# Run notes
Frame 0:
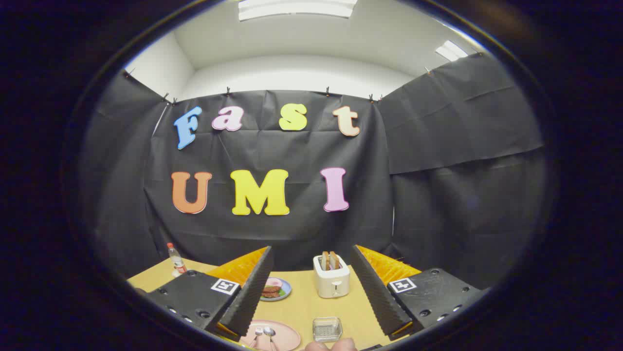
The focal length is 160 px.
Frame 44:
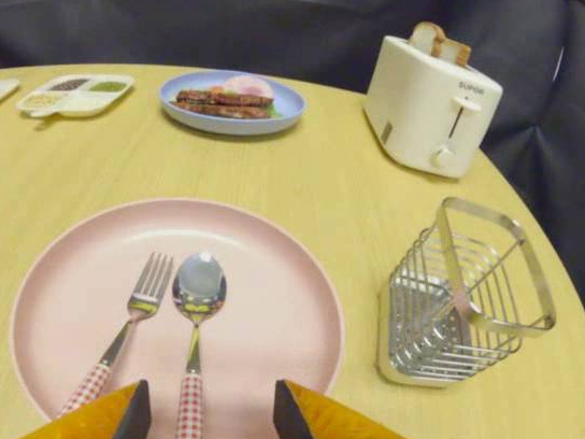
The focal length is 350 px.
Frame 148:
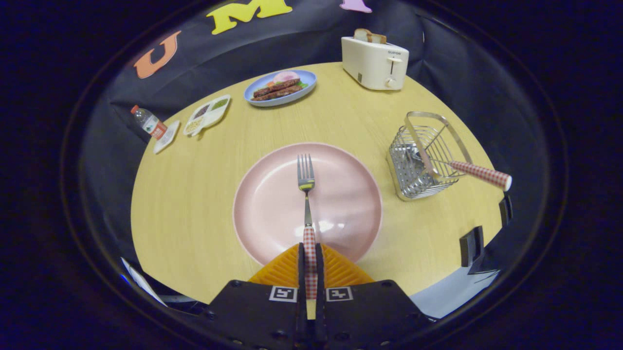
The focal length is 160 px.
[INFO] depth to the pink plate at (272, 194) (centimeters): 22
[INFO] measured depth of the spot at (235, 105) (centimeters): 36
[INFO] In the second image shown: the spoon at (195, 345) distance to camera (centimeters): 19
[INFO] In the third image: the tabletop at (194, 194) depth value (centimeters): 24
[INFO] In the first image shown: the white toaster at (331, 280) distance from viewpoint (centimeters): 44
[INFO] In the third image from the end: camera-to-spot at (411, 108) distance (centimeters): 81
